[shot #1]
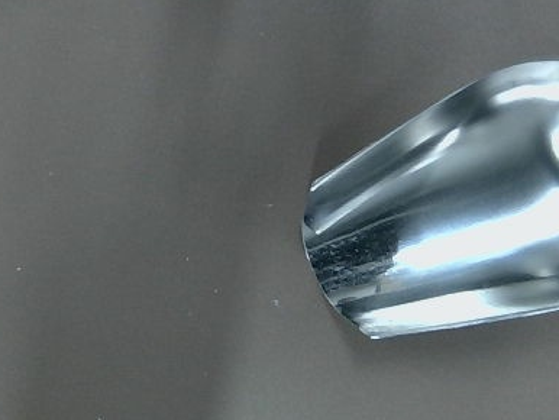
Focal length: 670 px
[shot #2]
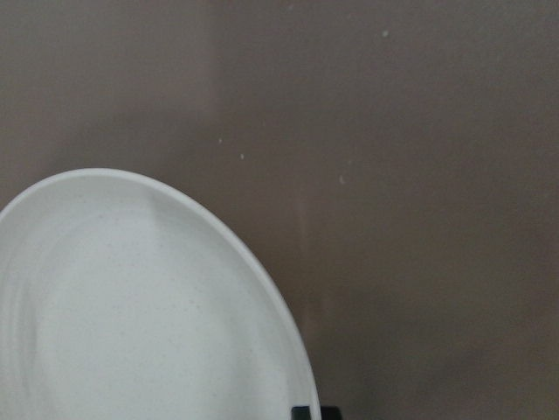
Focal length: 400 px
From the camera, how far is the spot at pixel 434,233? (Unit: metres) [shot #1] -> 0.279 m.
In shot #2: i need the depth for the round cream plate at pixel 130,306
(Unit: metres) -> 0.206 m.
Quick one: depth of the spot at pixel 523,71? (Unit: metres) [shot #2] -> 0.164 m.
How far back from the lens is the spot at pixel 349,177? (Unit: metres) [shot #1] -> 0.279 m.
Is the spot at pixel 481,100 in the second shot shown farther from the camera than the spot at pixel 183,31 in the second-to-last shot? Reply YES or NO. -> NO.
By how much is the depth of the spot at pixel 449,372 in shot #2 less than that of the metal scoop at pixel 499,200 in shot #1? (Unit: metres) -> 0.084 m.
